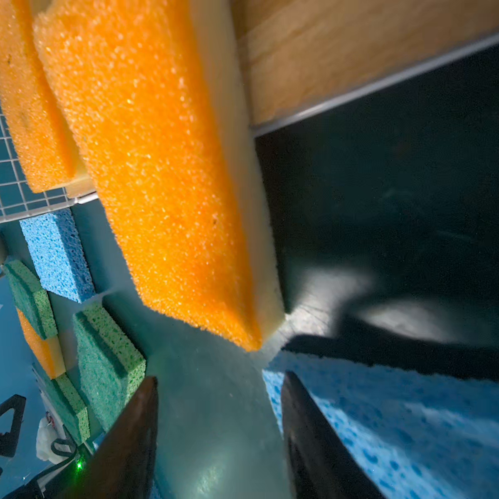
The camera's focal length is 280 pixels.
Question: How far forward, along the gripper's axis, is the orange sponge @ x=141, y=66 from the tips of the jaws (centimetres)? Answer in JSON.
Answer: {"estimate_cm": 2.3}

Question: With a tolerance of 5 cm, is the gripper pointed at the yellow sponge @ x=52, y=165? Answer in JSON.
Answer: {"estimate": false}

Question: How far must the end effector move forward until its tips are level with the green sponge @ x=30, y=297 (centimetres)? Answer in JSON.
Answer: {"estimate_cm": 21.6}

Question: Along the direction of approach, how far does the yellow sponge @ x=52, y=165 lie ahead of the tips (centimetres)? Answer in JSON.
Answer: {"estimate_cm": 7.9}

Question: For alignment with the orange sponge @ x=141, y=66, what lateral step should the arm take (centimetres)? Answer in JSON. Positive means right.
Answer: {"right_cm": -2.0}

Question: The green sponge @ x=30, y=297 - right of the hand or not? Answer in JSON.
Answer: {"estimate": false}

